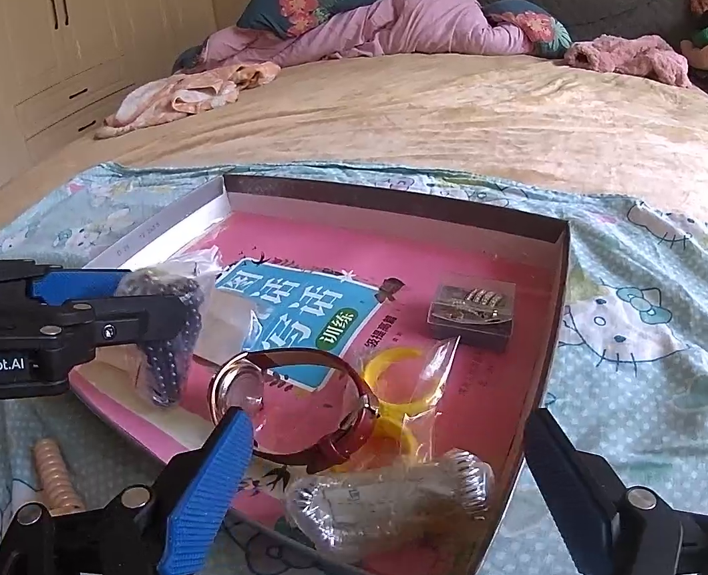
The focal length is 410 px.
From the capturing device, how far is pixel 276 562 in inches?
5.19

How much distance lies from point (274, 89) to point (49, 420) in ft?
3.058

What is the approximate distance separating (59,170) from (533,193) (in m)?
0.990

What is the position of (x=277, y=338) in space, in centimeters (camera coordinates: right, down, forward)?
(-4.4, 2.9, 22.9)

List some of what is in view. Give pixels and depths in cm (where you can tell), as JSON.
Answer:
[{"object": "blue-covered booklet", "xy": [285, 316], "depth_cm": 24.1}, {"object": "small clear box", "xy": [472, 306]}, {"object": "watch", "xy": [292, 403], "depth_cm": 19.3}, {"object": "tray", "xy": [559, 270]}]

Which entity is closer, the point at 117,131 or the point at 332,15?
the point at 117,131

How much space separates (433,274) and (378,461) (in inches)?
5.53

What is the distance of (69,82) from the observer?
1647 millimetres

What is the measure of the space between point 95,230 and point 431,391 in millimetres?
418

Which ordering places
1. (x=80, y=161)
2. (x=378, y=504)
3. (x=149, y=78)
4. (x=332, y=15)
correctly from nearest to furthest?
1. (x=378, y=504)
2. (x=80, y=161)
3. (x=332, y=15)
4. (x=149, y=78)

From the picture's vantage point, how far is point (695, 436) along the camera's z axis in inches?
5.13

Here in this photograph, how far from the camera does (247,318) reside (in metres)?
0.230

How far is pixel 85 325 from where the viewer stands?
11.8 centimetres

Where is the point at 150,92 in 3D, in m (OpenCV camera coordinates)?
(-0.585, -0.554, 0.967)

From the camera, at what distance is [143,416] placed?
193mm

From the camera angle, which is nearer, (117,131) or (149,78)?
(117,131)

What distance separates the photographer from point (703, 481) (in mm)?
113

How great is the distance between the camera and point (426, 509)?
11.9 cm
